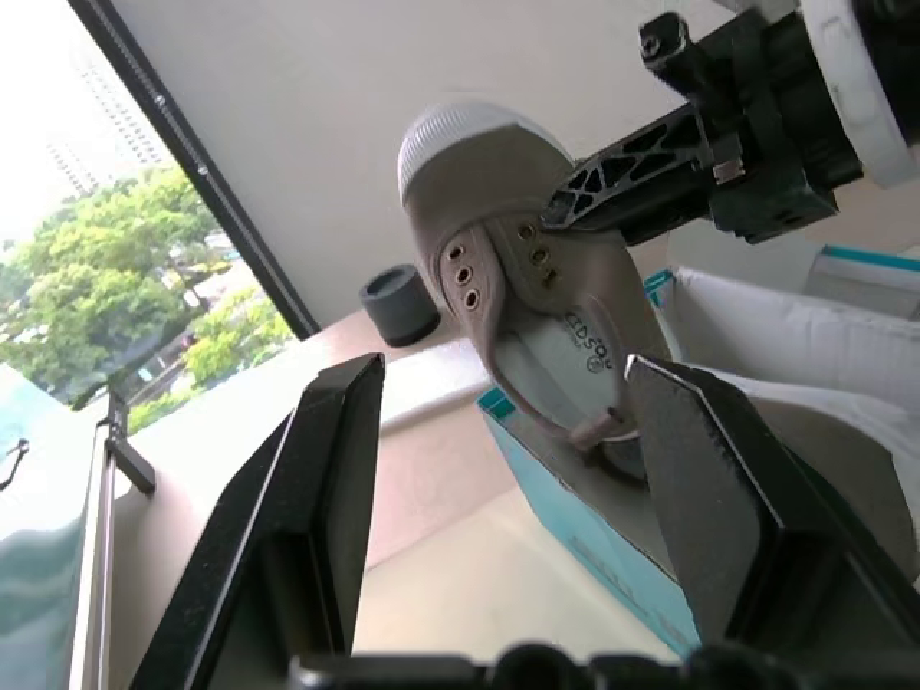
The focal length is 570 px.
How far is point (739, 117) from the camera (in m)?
0.153
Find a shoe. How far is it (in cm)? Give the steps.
Location: (551, 308)
Opposite edges: (467, 336), (621, 237)
Size in the image = √((621 - 467)² + (336 - 237)²) = 183 px
True size ≈ 6.1 cm
Depth = focal length × true size / size in the image = 570 × 6.1 / 183 = 19.0 cm
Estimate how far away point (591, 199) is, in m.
0.183
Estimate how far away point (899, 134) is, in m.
0.129
